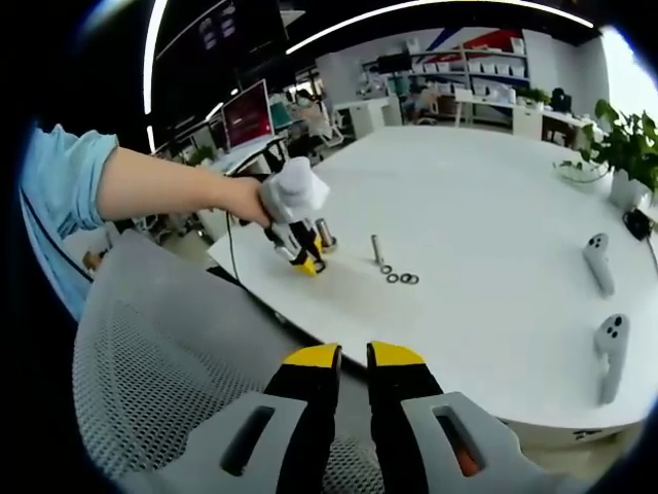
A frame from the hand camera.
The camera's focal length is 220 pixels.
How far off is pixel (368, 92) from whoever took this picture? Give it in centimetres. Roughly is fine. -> 417 centimetres.
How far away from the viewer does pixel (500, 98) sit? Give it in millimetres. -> 1865 millimetres.
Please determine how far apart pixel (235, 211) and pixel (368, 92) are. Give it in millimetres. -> 5402 millimetres.
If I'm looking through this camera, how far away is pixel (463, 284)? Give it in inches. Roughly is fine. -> 11 inches.
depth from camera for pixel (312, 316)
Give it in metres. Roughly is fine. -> 0.32 metres.
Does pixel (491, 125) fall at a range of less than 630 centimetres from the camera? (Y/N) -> Y.
